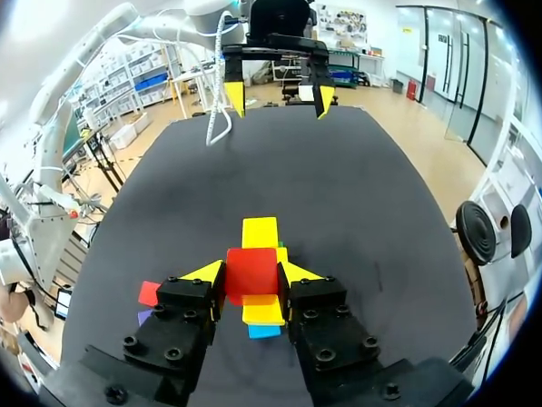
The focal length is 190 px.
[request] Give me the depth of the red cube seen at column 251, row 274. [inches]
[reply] 3.9 inches
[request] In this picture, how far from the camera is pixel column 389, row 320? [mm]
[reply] 166 millimetres
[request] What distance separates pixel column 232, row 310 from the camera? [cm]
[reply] 19.6 centimetres
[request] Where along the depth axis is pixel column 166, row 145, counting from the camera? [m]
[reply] 0.457 metres
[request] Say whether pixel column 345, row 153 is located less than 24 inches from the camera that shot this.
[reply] yes
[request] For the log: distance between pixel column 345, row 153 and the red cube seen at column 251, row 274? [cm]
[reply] 35.3 centimetres
